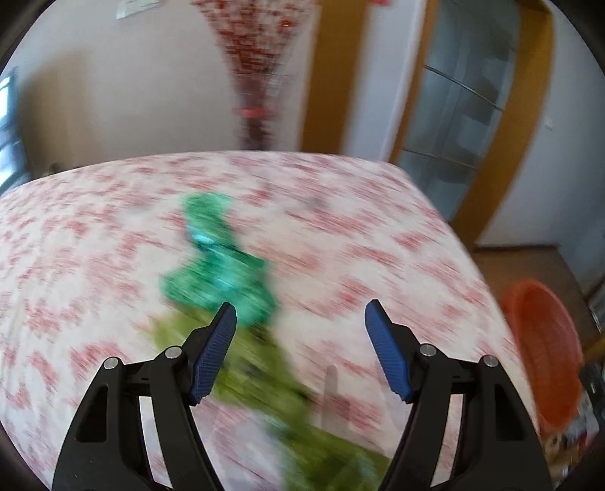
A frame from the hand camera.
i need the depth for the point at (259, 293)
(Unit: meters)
~0.170 m
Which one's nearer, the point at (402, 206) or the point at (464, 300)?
the point at (464, 300)
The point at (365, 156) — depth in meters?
~0.863 m
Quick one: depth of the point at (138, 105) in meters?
~0.565 m
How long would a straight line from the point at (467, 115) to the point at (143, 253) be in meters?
~1.634 m
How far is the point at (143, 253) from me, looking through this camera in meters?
~0.195 m
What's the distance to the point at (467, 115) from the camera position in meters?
~0.992 m
